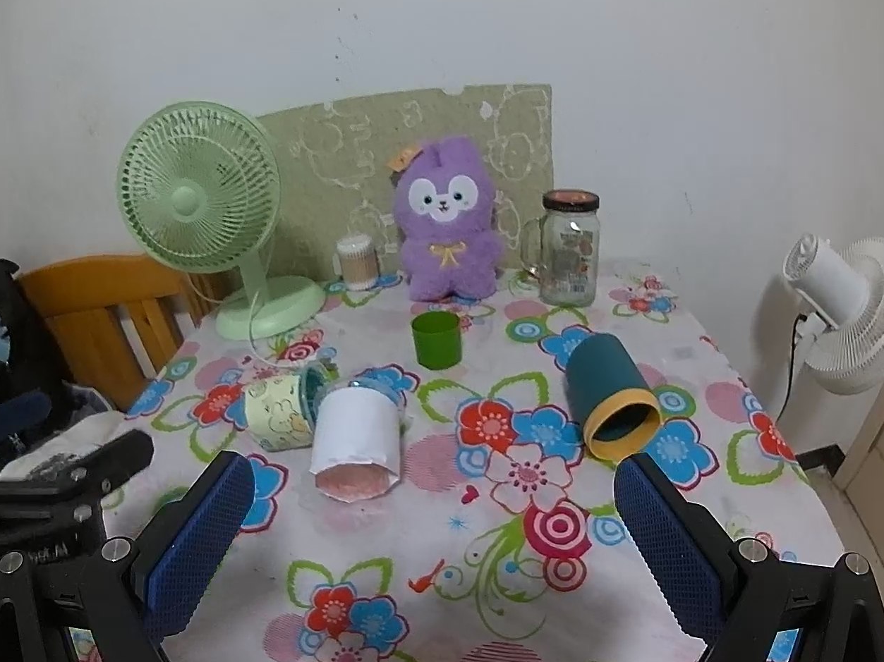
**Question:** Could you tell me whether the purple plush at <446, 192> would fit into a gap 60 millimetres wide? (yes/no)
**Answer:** no

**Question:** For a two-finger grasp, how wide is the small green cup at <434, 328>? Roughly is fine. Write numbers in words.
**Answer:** forty-eight millimetres

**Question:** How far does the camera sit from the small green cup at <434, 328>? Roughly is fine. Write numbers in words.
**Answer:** four hundred seventy-nine millimetres

